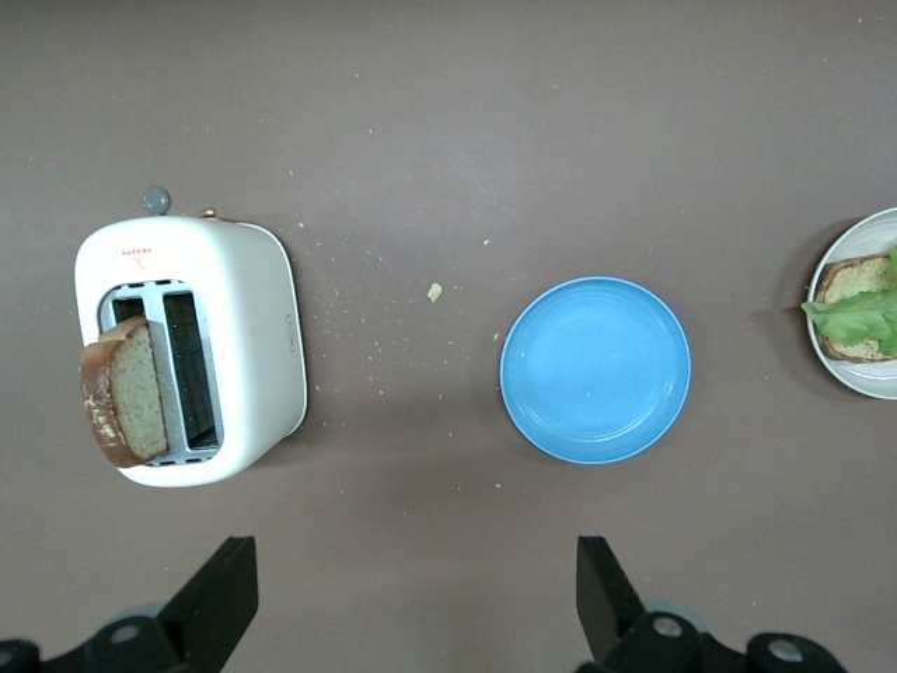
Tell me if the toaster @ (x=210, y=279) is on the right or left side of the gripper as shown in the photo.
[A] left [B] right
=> A
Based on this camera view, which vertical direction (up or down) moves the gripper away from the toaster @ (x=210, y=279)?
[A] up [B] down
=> B
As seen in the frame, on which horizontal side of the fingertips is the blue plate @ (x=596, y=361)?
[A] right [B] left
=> A
